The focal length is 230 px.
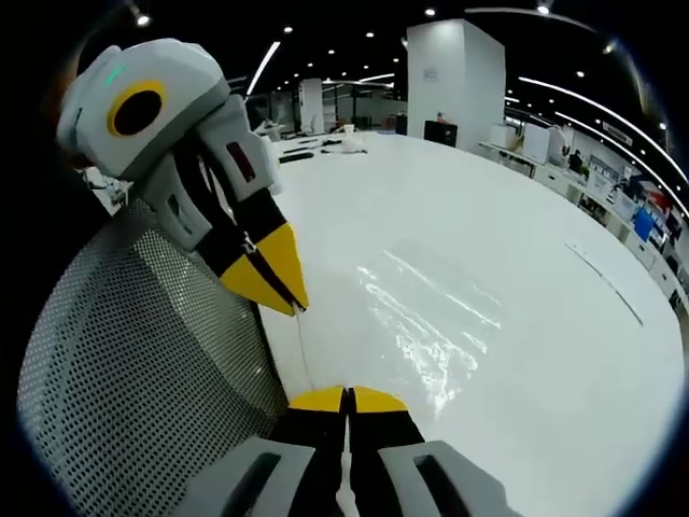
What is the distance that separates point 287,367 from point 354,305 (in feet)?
0.303

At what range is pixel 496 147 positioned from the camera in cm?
175.5

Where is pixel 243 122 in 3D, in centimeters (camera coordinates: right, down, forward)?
(-5.6, -8.4, 9.4)

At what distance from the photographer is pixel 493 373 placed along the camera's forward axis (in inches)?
6.34

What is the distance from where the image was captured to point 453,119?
1890 millimetres

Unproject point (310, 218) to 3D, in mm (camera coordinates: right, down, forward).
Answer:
(-61, -101, 381)

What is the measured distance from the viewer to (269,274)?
0.130m

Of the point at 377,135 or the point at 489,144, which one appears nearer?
the point at 377,135

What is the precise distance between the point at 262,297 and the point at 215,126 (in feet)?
0.341

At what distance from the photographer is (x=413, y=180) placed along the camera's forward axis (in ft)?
1.786

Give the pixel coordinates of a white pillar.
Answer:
[452, 66]

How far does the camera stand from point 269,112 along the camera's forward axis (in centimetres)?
446.1

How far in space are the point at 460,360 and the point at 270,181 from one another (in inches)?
7.98

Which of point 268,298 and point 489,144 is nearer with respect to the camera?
point 268,298

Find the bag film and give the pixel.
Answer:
(431, 324)

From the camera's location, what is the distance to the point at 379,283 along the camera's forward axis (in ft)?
0.838

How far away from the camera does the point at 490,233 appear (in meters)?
0.341

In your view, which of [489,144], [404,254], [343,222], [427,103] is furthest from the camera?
[427,103]

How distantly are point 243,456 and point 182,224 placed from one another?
115mm
